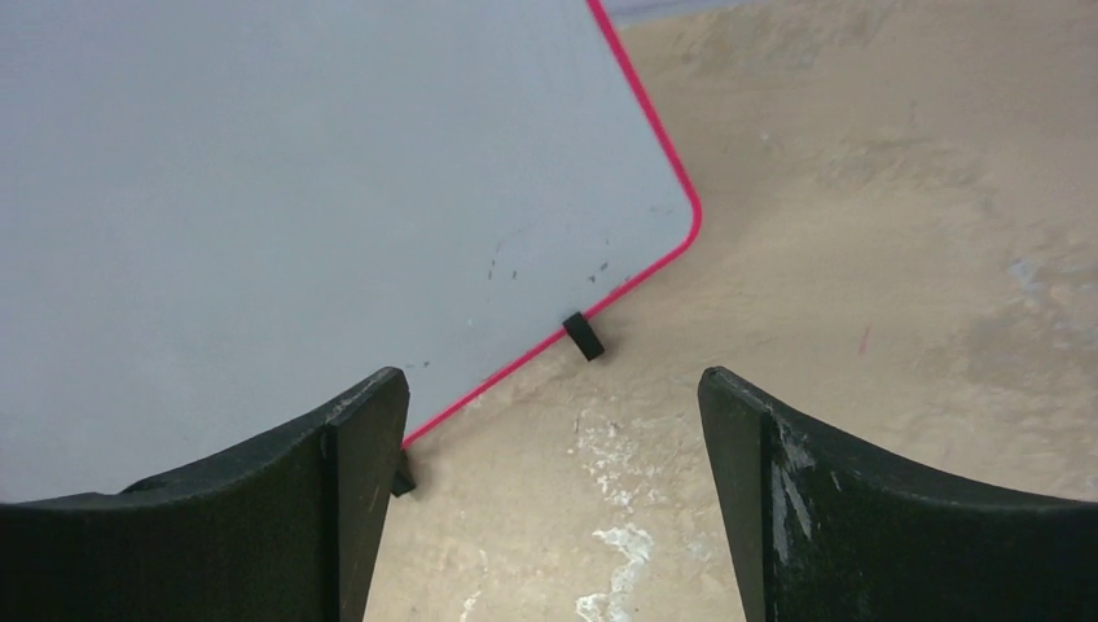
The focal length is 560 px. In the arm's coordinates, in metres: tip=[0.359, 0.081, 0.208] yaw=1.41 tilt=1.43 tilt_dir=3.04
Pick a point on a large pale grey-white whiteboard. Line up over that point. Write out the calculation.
Large pale grey-white whiteboard: at (333, 187)
Spot straight below the gripper: (689, 559)
Error right in the image ~ -0.120 m
Error up in the image ~ 0.148 m
Image right, in the arm's axes = (cos(yaw), sin(yaw)) = (cos(1.41), sin(1.41)) = (0.160, 0.987)
Image up, in the arm's axes = (-sin(yaw), cos(yaw)) = (-0.987, 0.160)
Move = error right * image right + error up * image up = -0.120 * (0.160, 0.987) + 0.148 * (-0.987, 0.160) = (-0.165, -0.095) m
New position = tip + move = (0.359, 0.081) + (-0.165, -0.095) = (0.194, -0.014) m
Distance to move = sqrt((-0.165)**2 + (-0.095)**2) = 0.190 m
Lined up to begin with (within 0.02 m)? 0.190 >= 0.02, so no
